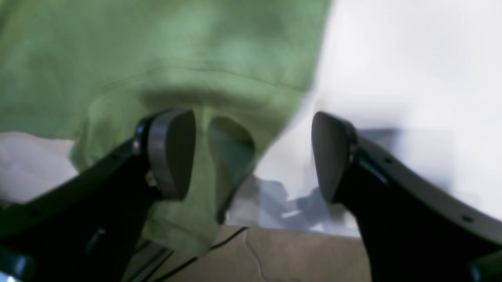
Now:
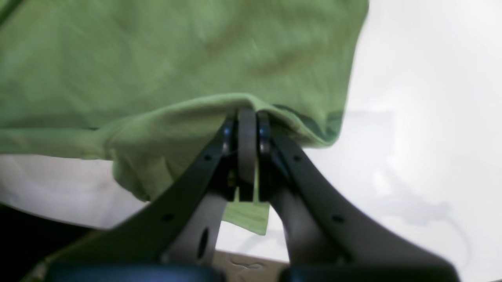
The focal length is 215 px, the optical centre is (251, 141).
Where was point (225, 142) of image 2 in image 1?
on the gripper
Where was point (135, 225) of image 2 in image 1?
on the gripper
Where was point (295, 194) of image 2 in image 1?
on the gripper
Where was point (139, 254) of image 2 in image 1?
on the gripper
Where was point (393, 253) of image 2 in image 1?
on the gripper
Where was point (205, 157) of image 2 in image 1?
on the gripper
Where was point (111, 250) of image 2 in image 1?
on the gripper
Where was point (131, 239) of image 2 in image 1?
on the gripper
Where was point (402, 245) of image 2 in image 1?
on the gripper
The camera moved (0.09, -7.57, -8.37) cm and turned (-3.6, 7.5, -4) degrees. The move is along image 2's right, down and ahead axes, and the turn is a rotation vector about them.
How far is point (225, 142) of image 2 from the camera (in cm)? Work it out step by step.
Same point in image 1: it moves with the camera, so can't triangulate
Depth by eye ≈ 9.2 cm
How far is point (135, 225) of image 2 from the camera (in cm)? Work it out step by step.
Same point in image 1: it moves with the camera, so can't triangulate
Depth by eye ≈ 5.5 cm
